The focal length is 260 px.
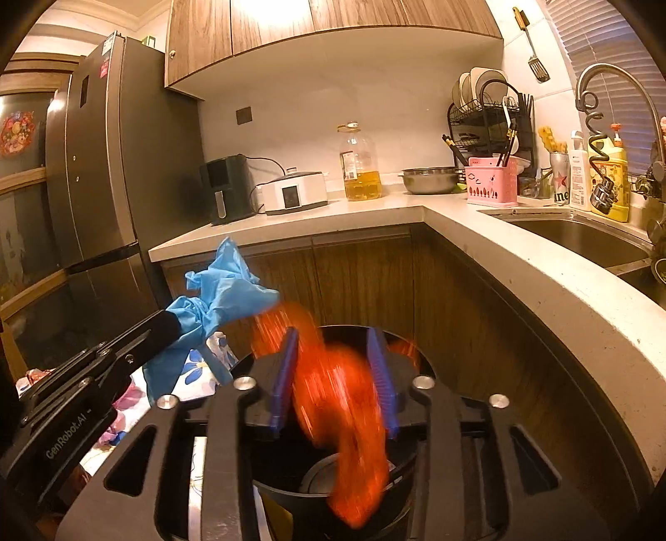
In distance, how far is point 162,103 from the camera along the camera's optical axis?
2.575 ft

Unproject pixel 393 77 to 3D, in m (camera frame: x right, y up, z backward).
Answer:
(0.311, 0.978, -0.984)

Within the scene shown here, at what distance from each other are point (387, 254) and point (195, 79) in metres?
1.135

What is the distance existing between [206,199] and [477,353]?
1155mm

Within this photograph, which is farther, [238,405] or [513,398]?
[513,398]

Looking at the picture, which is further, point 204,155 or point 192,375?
point 204,155

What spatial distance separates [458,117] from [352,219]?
83.5 cm

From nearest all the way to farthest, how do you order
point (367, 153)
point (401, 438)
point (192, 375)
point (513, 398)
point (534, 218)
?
1. point (401, 438)
2. point (513, 398)
3. point (192, 375)
4. point (534, 218)
5. point (367, 153)

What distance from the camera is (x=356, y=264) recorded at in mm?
770

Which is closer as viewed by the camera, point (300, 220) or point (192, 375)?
point (192, 375)

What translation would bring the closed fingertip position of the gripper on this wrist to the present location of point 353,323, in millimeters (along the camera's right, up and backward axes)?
(71, -131, -714)

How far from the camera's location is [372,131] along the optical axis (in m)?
1.104

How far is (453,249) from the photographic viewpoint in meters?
0.540

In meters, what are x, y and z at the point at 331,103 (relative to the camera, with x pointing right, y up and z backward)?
(-0.003, 0.833, -1.068)

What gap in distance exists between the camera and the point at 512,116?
65.9 centimetres

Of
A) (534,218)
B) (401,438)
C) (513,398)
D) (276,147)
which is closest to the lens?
(401,438)

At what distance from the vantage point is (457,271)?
0.523 m

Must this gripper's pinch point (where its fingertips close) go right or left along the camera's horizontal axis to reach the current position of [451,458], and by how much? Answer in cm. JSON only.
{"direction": "right", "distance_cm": 2.8}

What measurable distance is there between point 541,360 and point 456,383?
38.7 cm

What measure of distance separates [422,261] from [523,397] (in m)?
0.534

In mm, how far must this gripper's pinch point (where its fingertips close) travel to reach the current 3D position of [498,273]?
266

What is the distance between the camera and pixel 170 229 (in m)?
0.933

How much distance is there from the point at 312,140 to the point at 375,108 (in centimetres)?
35.3

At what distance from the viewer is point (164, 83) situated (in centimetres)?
75.2

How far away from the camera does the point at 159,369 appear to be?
0.115 meters

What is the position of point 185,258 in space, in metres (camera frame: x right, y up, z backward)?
(-0.523, 0.052, -0.813)

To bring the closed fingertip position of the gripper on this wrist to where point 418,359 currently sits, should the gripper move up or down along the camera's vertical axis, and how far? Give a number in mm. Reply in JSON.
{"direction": "down", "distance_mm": 51}
